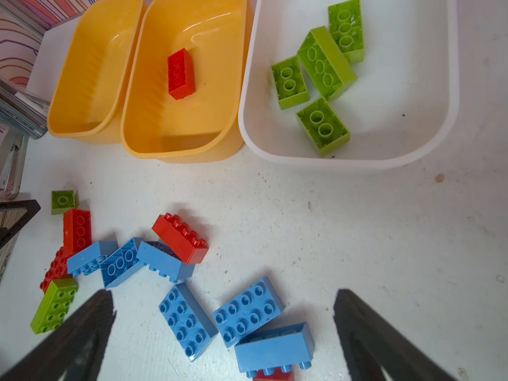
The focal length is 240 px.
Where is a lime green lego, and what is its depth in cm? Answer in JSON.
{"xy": [333, 75], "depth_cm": 24.0}
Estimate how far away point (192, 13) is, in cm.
37.1
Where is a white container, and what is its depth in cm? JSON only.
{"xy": [397, 109], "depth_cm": 23.4}
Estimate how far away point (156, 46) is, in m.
0.36
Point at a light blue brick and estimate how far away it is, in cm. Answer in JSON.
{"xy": [283, 347], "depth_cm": 19.8}
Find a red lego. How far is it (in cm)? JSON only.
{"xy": [181, 65], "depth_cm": 35.0}
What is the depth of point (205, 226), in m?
0.29
